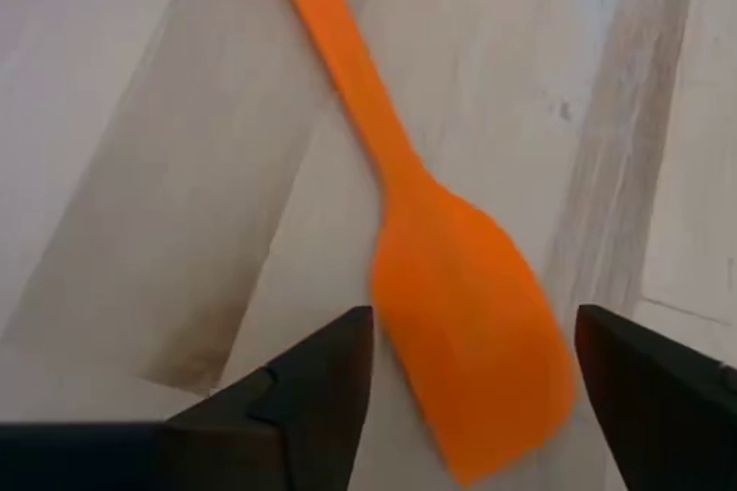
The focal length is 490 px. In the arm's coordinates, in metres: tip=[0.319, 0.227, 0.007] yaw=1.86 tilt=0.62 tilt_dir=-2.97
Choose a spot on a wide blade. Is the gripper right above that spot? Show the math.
Wide blade: at (468, 350)
Where the gripper would land: (465, 327)
Error right in the picture ≈ 0.000 m
Error up in the picture ≈ -0.005 m
Picture right, in the arm's axes = (cos(yaw), sin(yaw)) = (cos(1.86), sin(1.86)) = (-0.285, 0.958)
Picture up, in the arm's axes = (-sin(yaw), cos(yaw)) = (-0.958, -0.285)
Move = error right * picture right + error up * picture up = 0.000 * (-0.285, 0.958) + (-0.005) * (-0.958, -0.285) = (0.005, 0.001) m
Target = tip + move = (0.319, 0.227) + (0.005, 0.001) = (0.324, 0.228) m
Length of the move = sqrt(0.005^2 + 0.001^2) = 0.005 m
Lined up (within 0.02 m)? 0.005 < 0.02, so yes
